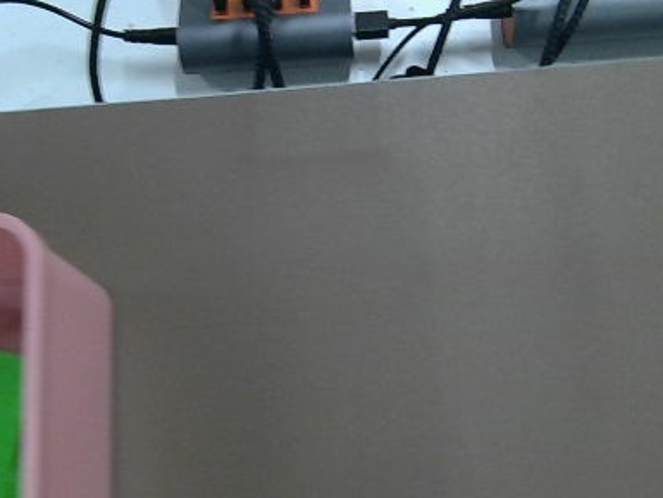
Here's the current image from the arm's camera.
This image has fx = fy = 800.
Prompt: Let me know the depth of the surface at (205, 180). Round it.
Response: 33 centimeters

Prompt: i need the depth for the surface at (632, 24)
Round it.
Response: 42 centimeters

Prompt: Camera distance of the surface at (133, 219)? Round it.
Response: 32 centimeters

